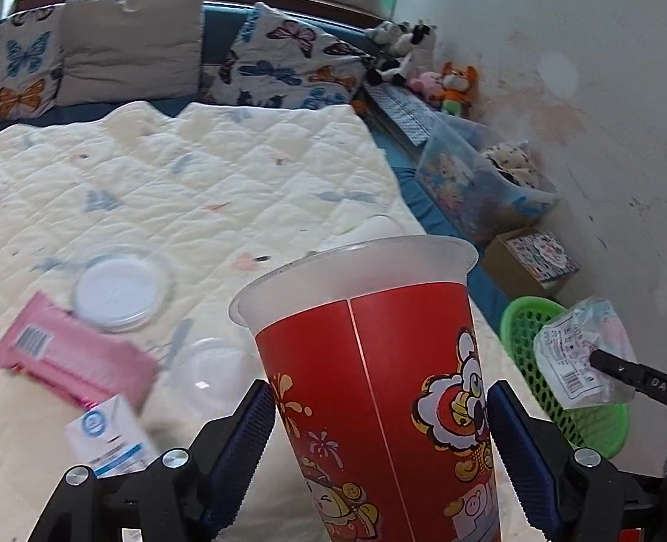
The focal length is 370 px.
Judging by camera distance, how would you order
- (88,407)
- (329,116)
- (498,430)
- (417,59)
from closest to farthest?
(498,430) < (88,407) < (329,116) < (417,59)

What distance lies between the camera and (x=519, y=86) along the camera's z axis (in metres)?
1.111

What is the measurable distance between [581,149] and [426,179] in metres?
0.542

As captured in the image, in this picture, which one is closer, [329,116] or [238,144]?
[238,144]

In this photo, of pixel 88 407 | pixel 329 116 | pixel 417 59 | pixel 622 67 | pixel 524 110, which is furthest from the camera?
pixel 417 59

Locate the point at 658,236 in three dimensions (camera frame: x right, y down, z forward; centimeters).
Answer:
(89.2, -11.5, 72.3)

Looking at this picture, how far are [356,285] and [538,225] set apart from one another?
1238 millimetres

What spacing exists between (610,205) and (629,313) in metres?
0.334

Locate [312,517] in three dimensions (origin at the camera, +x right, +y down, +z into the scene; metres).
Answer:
(-0.018, 0.158, 0.199)

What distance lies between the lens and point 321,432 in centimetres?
8.9

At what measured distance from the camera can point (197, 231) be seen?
1.136 feet

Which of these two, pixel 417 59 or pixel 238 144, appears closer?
pixel 238 144

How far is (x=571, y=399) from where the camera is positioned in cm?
26.3

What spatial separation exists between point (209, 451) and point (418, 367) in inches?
2.21

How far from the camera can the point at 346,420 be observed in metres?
0.086

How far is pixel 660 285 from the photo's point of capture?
2.364 ft

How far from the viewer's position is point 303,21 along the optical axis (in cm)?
130.2

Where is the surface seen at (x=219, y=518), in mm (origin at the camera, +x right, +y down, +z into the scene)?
(-26, 53, 64)

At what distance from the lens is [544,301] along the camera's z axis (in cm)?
50.2

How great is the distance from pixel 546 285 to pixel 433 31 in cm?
121.7

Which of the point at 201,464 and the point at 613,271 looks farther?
the point at 613,271

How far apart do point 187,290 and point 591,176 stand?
114.5 cm

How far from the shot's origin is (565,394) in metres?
0.270
